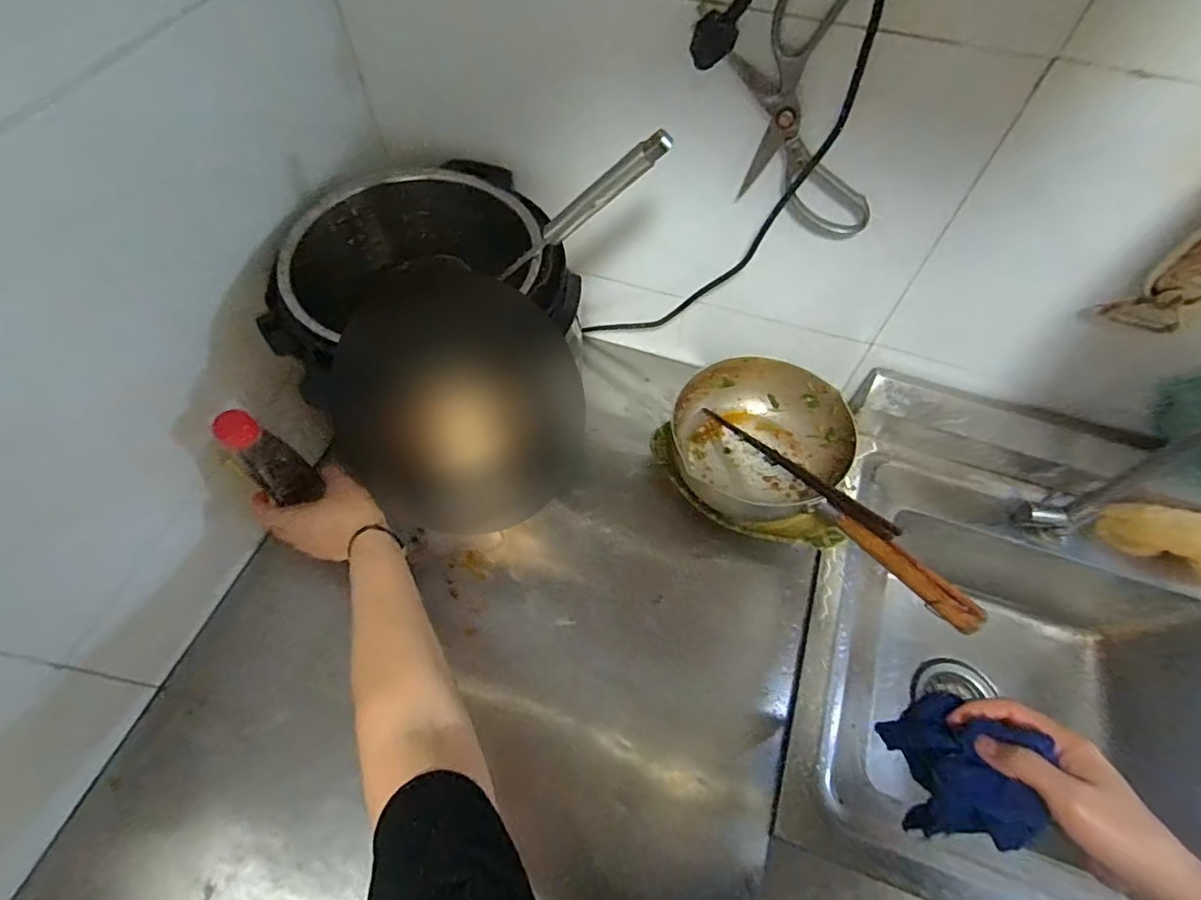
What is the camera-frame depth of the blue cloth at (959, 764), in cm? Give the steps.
Edges: (880, 740), (1054, 741)
Real size across the view ≈ 12.7 cm
Apparent size = sqrt((1054 - 880)^2 + (741 - 740)^2) = 174 px
Focal length ≈ 560 px
Distance = focal length * real size / apparent size = 560 * 12.7 / 174 = 40.9 cm
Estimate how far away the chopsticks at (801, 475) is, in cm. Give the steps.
Edges: (704, 412), (899, 535)
Real size across the view ≈ 25.2 cm
Apparent size = sqrt((899 - 704)^2 + (535 - 412)^2) = 231 px
Distance = focal length * real size / apparent size = 560 * 25.2 / 231 = 61.1 cm
